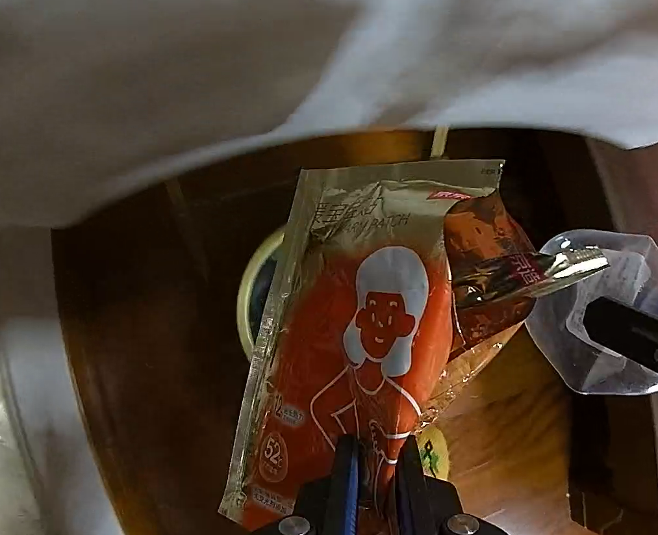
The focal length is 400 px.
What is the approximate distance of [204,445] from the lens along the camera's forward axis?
2.071 ft

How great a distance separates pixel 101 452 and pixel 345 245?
72.0 cm

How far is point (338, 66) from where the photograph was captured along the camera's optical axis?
159mm

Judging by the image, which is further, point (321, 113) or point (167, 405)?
point (167, 405)

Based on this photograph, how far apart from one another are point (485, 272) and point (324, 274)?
5.4 cm

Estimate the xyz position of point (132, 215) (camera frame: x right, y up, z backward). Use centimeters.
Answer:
(-37.6, 11.2, -70.0)

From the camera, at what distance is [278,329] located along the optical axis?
0.144m

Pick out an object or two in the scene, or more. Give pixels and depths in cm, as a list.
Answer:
- crumpled brown foil wrapper (484, 257): 12.9 cm
- orange heat-patch wrapper (350, 322): 11.8 cm

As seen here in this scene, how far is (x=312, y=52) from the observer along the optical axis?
0.146m

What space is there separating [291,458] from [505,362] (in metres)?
0.706

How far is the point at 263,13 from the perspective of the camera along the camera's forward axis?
0.118m

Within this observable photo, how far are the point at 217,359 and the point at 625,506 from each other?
83.9cm

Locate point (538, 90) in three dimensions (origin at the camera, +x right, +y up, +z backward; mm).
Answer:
(109, 102, -183)

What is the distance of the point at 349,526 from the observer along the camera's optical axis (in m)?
0.070

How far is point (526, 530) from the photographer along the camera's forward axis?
653mm

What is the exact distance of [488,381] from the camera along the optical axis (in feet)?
2.313

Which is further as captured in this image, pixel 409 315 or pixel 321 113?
pixel 321 113

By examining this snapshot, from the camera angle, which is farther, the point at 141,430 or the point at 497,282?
the point at 141,430
